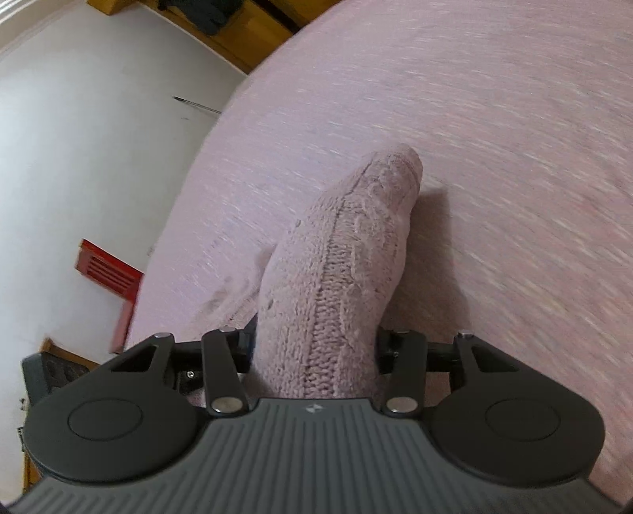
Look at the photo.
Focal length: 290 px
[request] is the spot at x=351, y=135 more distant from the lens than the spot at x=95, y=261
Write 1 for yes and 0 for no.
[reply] 0
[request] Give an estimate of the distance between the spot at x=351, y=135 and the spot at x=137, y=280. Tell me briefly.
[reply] approx 1.805 m
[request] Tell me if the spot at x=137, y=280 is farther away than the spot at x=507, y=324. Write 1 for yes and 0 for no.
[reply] 1
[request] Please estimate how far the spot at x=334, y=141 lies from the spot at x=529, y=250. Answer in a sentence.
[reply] It's about 0.281 m.
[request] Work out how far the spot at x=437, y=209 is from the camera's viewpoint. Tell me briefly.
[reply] Around 0.214 m.
